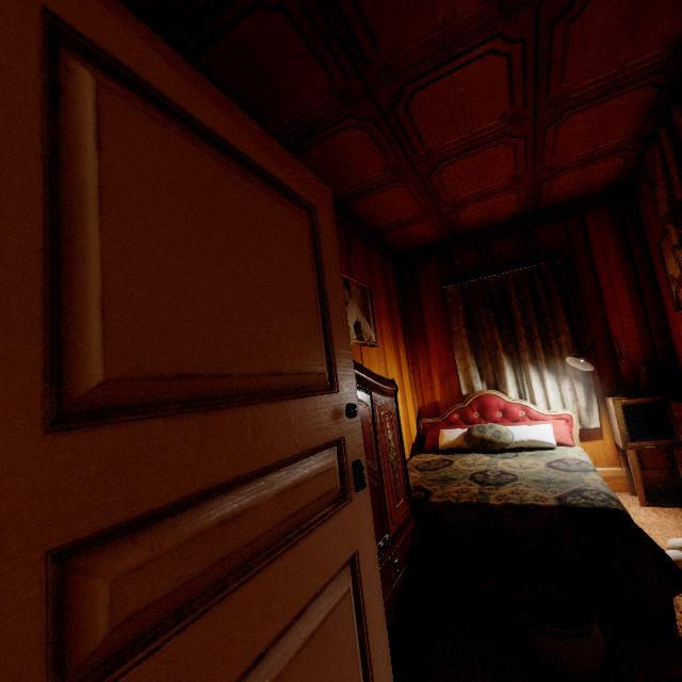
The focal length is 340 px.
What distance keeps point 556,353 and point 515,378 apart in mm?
472

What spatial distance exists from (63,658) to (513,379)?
388cm

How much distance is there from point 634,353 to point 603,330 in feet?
1.05

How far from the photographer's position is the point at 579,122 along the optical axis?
7.81ft

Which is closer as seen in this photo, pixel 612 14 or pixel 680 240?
pixel 612 14

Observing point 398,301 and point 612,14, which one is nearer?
point 612,14

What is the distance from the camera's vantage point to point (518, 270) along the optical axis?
3.69 m

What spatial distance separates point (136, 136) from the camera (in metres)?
0.67

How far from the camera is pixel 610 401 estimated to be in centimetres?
310

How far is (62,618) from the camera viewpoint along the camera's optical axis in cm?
47

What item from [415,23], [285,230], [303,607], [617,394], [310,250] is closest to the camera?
[303,607]

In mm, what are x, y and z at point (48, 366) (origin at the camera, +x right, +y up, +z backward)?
(-424, -36, -494)

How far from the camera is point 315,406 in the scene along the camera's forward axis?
1055mm

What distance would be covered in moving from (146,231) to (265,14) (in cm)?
145

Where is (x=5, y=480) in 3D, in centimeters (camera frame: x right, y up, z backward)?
(-42, -17, -43)

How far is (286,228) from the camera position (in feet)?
3.54

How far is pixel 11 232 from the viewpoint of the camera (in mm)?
475

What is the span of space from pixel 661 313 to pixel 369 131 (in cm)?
317

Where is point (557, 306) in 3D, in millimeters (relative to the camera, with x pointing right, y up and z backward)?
(2198, 351, -3457)

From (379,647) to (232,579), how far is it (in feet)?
2.52

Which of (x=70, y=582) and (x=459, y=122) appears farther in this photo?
(x=459, y=122)

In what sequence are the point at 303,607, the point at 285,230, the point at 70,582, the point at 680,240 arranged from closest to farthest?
the point at 70,582 → the point at 303,607 → the point at 285,230 → the point at 680,240

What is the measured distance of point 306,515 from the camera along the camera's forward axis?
0.95 m
